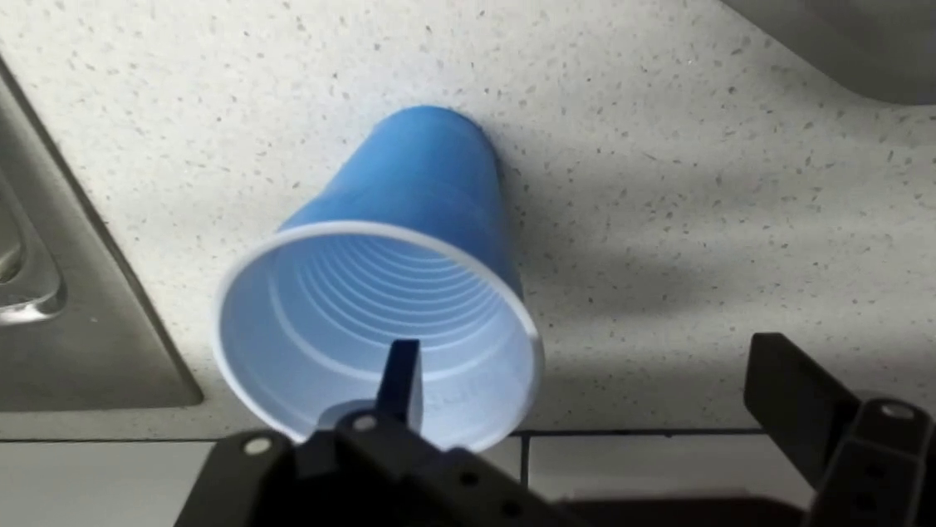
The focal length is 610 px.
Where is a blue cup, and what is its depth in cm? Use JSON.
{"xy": [382, 268], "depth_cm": 23.7}
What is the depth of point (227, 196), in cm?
28.2
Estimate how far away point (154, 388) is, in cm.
37.5
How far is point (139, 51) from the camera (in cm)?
24.2
